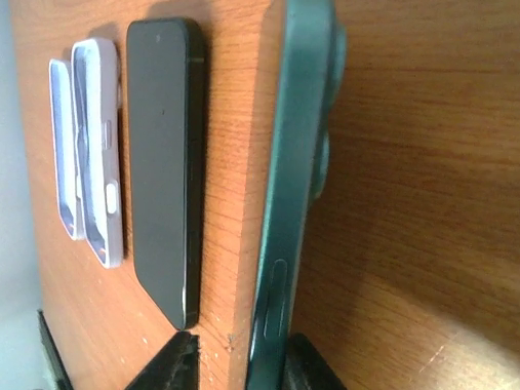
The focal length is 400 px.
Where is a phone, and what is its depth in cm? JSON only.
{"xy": [166, 53], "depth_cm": 16.7}
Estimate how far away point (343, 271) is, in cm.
11.6
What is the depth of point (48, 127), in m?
0.461
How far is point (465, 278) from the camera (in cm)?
8.7
